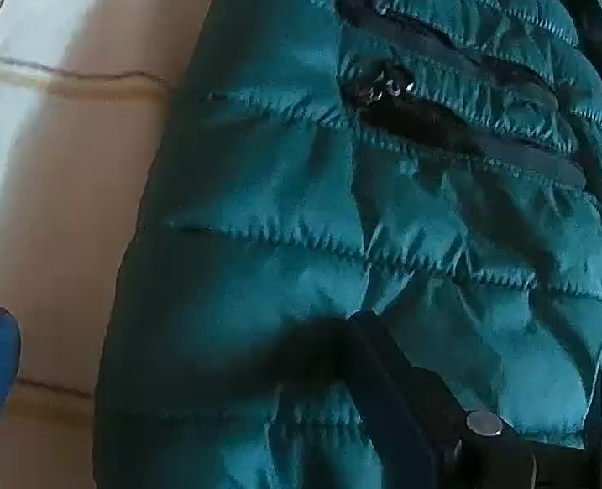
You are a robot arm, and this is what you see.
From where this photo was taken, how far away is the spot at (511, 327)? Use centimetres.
13.9 cm

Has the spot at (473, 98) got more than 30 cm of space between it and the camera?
no

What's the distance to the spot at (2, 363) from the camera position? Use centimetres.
9.4 cm

